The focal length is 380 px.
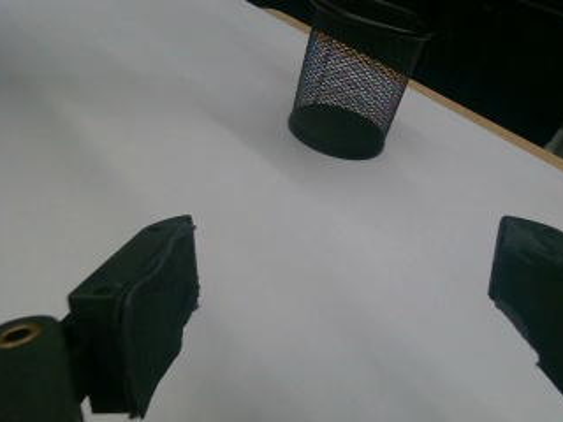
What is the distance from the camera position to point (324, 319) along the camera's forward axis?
17.3 centimetres

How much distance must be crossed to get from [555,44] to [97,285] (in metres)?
1.888

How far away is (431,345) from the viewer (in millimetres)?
172

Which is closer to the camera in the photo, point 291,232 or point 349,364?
point 349,364

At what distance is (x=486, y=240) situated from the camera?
24.5cm

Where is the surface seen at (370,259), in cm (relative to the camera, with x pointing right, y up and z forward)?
(4.9, -2.7, 20.8)

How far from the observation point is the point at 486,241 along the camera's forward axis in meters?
0.242

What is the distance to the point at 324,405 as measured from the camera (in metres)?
0.143

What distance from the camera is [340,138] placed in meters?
0.280

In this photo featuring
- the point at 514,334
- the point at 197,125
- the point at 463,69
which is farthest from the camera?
the point at 463,69

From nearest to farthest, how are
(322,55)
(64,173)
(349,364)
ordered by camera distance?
(349,364), (64,173), (322,55)

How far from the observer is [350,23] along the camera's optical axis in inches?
9.20

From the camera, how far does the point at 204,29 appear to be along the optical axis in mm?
457

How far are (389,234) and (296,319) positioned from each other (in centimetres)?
9.0

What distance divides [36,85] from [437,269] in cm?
29.8

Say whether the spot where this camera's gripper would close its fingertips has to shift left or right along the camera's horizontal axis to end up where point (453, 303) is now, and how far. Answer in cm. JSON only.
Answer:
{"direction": "right", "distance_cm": 7.3}

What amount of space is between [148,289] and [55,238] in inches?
5.35

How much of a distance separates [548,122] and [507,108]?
20.2cm

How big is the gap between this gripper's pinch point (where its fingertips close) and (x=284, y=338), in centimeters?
7.0

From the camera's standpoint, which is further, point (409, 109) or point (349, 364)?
point (409, 109)

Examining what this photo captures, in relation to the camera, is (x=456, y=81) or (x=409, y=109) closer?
(x=409, y=109)

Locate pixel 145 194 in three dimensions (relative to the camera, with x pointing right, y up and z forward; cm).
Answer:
(-7.4, 0.9, 21.6)

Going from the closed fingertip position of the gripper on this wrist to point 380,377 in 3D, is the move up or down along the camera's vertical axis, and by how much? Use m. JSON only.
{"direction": "down", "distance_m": 0.061}

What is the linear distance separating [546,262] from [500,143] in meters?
0.364

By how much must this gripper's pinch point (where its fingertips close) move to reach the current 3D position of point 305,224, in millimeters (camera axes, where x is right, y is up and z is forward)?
(-3, 1, 110)

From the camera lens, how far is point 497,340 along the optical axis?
7.13 inches

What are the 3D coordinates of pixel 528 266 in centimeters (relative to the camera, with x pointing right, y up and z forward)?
(5.3, -1.2, 7.7)
